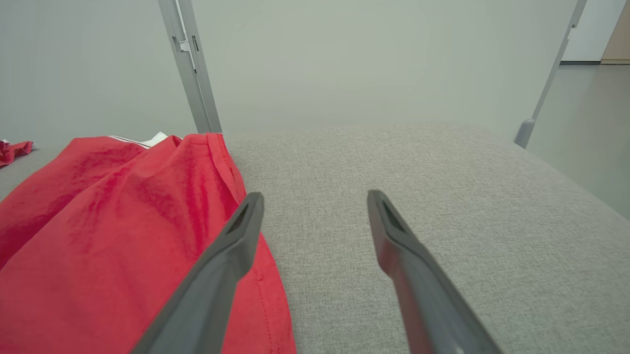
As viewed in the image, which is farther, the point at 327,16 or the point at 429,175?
the point at 327,16

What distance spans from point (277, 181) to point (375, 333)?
188mm

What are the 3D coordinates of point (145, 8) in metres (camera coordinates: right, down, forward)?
(-0.402, -0.401, 0.586)

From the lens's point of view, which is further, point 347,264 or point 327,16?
point 327,16

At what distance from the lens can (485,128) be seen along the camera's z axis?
475 mm

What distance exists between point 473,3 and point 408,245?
79.8 cm

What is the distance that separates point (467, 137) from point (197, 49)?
0.642 m

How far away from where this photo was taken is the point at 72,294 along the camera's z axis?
0.580 ft

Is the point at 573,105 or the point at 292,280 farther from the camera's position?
the point at 573,105

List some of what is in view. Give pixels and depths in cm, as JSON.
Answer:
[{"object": "pale grey wall", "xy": [364, 53], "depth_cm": 67.7}]

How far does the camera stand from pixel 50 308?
17.0 cm

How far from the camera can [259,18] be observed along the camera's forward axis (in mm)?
615

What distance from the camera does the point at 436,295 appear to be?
0.064 m

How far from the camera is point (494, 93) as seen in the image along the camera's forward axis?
30.01 inches

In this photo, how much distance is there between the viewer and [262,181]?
1.014ft

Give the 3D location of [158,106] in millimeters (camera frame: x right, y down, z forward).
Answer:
(-444, -199, 714)

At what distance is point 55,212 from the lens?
0.759ft

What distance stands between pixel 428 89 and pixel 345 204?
0.615 meters
